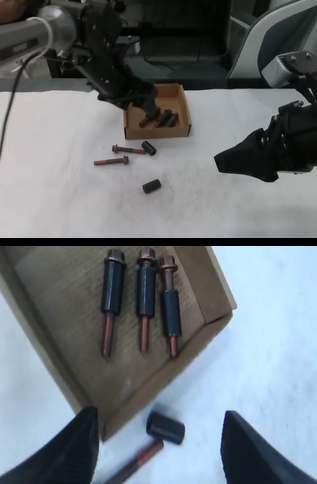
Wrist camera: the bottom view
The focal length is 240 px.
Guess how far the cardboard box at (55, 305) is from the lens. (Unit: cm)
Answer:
19.1
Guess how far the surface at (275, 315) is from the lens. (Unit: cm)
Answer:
24.4
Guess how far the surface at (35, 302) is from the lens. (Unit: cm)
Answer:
18.8
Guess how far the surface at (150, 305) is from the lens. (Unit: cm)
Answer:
20.5
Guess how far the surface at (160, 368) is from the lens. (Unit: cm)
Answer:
21.4
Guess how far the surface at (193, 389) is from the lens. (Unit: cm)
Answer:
22.0
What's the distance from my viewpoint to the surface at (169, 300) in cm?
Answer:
20.9
